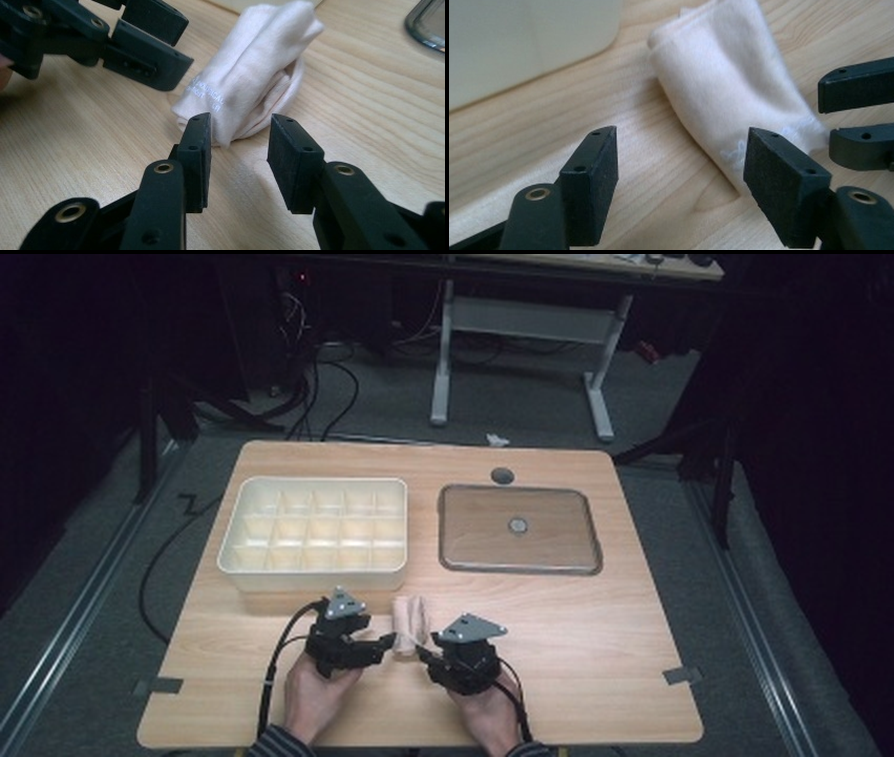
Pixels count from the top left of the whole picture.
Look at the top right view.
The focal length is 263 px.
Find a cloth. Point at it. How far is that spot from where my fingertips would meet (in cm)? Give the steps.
Where the fingertips would meet: at (679, 149), depth ≈ 11.4 cm
Cloth: at (726, 77), depth ≈ 11.7 cm
Forward = object depth - fingertip depth = 11.7 - 11.4 = 0.3 cm
Right of the fingertips ≈ 2.1 cm
Down from the fingertips ≈ -3.2 cm
Straight-line distance = sqrt(forward^2 + right^2 + down^2) = sqrt(0.3^2 + 2.1^2 + (-3.2)^2) = 3.8 cm
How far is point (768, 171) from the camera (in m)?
0.080
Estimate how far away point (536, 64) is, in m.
0.124
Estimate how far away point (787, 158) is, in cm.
7.2
